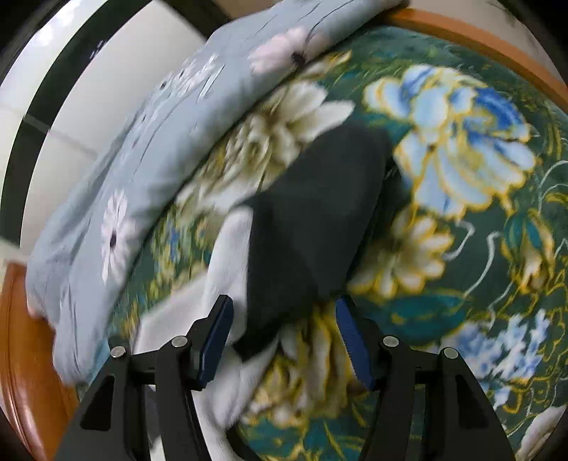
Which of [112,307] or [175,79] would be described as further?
[175,79]

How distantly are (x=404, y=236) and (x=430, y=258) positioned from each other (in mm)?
24

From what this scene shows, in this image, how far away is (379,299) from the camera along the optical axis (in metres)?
0.131

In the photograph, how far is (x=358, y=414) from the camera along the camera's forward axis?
0.109 meters

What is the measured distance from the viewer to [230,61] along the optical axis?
23.6cm

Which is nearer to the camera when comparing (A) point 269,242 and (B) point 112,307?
(A) point 269,242

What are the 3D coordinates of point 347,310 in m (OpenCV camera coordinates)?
(0.030, 0.031, 0.094)

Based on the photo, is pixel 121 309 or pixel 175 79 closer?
pixel 121 309

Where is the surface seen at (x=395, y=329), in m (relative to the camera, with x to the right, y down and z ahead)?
(0.072, 0.056, 0.119)

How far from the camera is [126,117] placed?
662 mm

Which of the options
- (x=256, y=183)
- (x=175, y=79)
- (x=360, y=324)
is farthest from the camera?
(x=175, y=79)

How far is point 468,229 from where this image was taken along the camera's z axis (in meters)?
0.110

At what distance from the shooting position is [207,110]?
0.816ft

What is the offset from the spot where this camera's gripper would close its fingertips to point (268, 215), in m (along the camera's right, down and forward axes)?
(-0.010, -0.053, 0.002)

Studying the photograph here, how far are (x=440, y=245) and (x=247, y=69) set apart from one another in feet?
1.027

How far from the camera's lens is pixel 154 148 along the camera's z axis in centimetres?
26.4

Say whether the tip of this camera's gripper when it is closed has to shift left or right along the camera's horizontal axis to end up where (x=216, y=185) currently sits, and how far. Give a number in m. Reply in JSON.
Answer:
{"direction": "left", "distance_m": 0.080}

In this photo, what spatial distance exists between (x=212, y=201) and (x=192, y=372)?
0.203 metres

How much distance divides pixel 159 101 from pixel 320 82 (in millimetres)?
453

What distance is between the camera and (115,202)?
30.3cm

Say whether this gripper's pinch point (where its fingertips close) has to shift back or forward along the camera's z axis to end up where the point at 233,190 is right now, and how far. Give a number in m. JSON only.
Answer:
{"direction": "forward", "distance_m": 0.094}

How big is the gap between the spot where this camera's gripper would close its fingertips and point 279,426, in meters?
0.110

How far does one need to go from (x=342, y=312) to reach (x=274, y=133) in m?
0.202

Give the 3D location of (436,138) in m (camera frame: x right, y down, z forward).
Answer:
(0.127, -0.088, 0.132)

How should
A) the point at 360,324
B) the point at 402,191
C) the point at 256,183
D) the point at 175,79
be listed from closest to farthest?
the point at 360,324 → the point at 402,191 → the point at 256,183 → the point at 175,79

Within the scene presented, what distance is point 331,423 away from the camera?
4.50 inches

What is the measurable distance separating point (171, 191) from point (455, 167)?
34.3 cm
